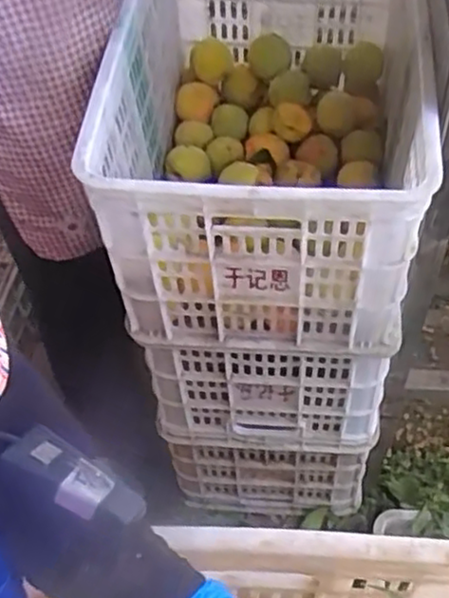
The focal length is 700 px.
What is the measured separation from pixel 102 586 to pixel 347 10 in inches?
35.84

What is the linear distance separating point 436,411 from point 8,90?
1160 millimetres

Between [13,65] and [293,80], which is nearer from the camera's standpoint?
[13,65]

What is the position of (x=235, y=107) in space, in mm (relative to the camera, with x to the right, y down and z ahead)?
(19, -279, 1054)

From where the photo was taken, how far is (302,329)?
835 mm

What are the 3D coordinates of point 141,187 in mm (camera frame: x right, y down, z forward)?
(-74, -101, 663)

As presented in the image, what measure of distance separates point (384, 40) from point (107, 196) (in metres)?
0.550

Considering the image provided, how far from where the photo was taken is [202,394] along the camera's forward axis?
999mm

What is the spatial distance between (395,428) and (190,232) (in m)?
1.032

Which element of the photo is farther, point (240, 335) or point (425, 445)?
point (425, 445)

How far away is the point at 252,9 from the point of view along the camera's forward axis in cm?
104.0

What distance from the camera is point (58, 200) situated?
36.61 inches

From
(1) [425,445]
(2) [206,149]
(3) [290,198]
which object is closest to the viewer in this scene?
(3) [290,198]

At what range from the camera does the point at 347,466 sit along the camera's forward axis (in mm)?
1139

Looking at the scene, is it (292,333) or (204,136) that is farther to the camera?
(204,136)

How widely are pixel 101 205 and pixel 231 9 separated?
51.1 centimetres

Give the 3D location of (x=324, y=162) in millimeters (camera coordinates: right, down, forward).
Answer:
(143, -193, 1006)

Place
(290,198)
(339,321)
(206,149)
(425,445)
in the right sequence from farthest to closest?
(425,445)
(206,149)
(339,321)
(290,198)

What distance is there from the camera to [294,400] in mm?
976

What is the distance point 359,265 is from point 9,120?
440 millimetres

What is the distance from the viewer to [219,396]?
1.000 metres

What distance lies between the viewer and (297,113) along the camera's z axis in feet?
3.264

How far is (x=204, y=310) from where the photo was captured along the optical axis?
82.8cm
